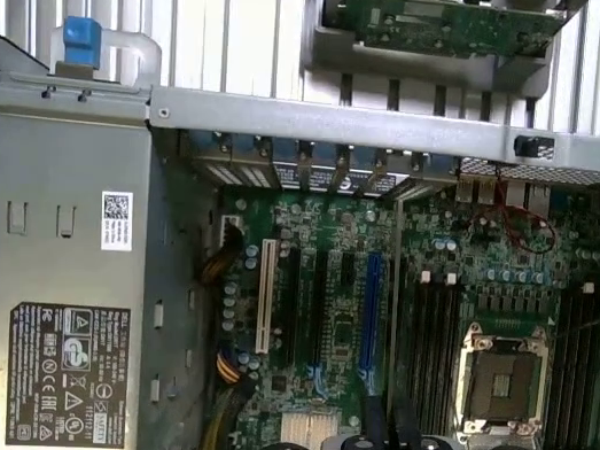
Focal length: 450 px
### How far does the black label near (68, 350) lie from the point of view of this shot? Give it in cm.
19.9 centimetres.

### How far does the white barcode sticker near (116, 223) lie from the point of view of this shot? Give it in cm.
19.7 centimetres.

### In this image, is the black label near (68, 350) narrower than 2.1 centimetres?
No.

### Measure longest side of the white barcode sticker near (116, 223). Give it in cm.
2.6 centimetres.

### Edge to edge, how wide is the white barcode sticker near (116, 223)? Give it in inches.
0.5 inches.

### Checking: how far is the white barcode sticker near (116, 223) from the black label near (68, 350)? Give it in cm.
6.1 centimetres.

